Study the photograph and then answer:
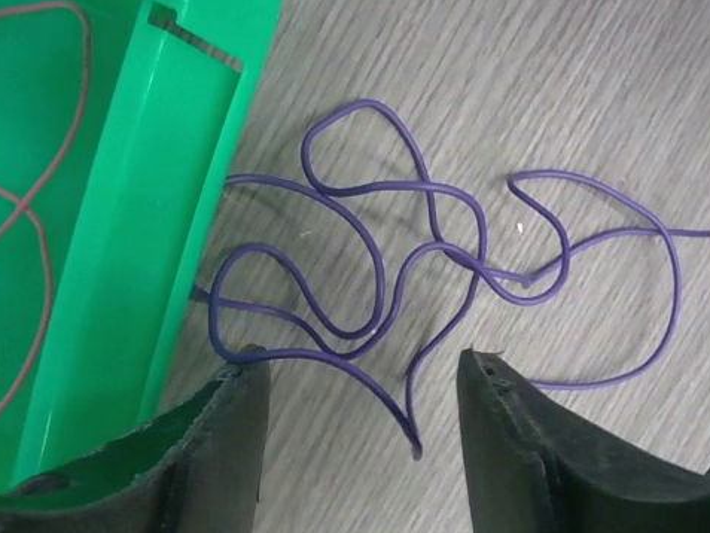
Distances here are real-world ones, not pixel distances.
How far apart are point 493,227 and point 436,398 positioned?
0.051 meters

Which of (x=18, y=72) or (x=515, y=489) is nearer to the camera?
(x=515, y=489)

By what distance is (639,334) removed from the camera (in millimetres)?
192

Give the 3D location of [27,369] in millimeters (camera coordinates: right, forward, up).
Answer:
(-75, 150, -24)

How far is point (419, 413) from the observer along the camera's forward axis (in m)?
0.180

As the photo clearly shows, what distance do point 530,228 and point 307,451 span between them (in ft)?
0.286

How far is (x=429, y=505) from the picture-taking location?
0.187m

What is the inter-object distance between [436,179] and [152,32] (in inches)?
3.37

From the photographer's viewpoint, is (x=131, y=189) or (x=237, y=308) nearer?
(x=131, y=189)

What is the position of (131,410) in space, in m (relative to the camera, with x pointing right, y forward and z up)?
(-0.043, 0.125, -0.028)

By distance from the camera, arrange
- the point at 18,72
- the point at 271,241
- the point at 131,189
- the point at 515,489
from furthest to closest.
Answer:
the point at 271,241 → the point at 18,72 → the point at 131,189 → the point at 515,489

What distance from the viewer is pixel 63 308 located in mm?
110

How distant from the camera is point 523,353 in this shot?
0.605ft

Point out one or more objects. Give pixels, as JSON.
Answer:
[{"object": "purple cable", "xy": [481, 273]}]

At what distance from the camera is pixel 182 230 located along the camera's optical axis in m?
0.121

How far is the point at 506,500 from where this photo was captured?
94 millimetres

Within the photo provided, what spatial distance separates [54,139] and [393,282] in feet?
0.287

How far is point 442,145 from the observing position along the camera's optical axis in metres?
0.168
